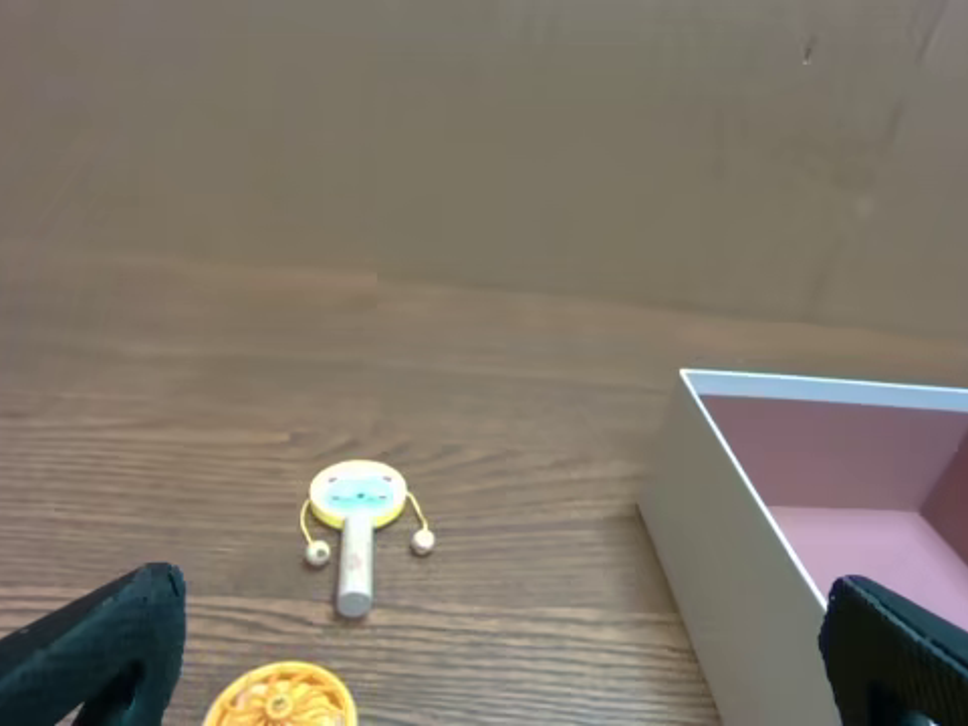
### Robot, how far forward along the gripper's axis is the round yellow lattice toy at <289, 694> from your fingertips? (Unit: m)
0.083

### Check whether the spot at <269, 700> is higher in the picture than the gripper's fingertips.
no

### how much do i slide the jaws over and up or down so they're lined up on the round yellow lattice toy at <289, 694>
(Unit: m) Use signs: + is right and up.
-0.076, -0.131

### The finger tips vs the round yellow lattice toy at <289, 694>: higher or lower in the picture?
higher

